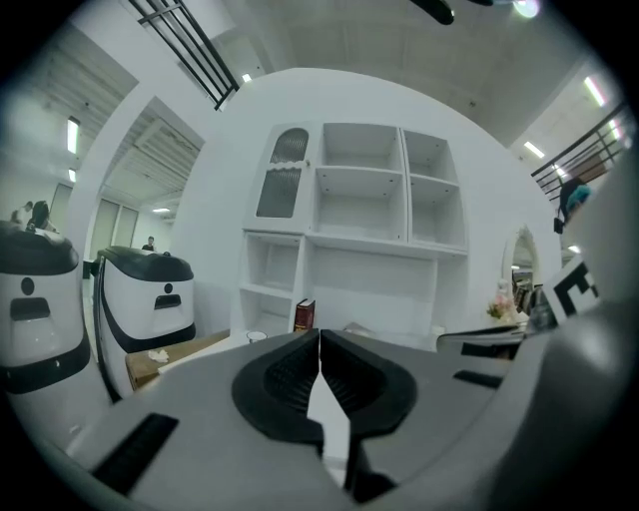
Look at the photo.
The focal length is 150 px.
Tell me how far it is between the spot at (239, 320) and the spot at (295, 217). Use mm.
554 millimeters
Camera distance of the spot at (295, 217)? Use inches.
23.6 inches
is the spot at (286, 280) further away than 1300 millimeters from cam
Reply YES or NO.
NO
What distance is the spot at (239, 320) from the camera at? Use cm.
64.2 centimeters
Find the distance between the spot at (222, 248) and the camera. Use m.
0.985 meters
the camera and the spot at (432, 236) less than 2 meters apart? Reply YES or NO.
YES
